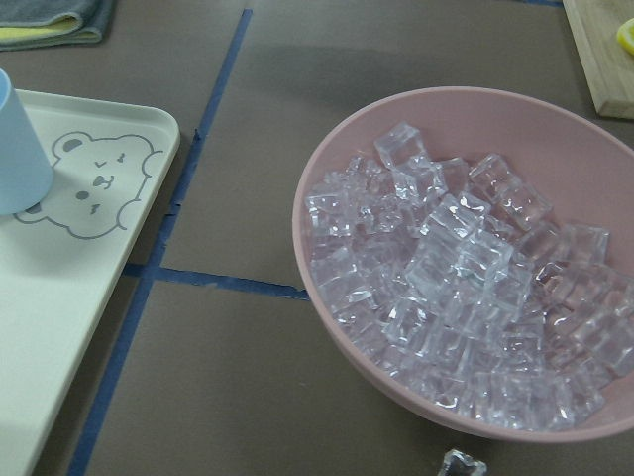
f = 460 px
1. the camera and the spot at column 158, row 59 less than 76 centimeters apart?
Yep
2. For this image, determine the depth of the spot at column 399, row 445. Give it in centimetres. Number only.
29.1
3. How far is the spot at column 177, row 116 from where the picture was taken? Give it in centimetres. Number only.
42.7
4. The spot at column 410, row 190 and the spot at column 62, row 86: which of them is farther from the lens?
spot at column 62, row 86
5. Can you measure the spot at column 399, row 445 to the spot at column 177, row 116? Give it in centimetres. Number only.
33.3
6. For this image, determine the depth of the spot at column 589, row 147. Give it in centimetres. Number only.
29.9
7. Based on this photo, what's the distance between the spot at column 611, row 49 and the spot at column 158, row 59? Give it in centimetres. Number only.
47.3
